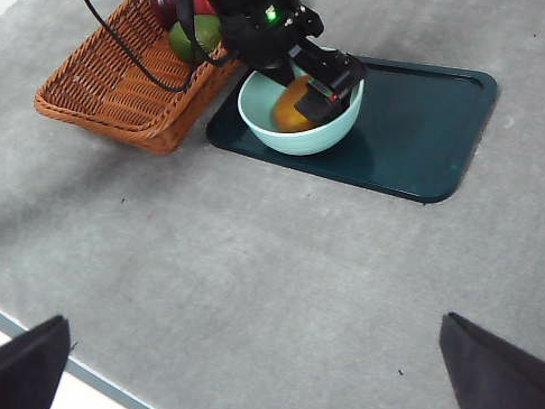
1. Estimate the distance that separates the yellowish fruit @ column 287, row 110 and the bowl @ column 312, row 140.
48mm.
2. Point column 140, row 112 is how far from the camera?
585mm.
3. Tell me the distance from the camera to the yellowish fruit @ column 287, row 110.
483mm.
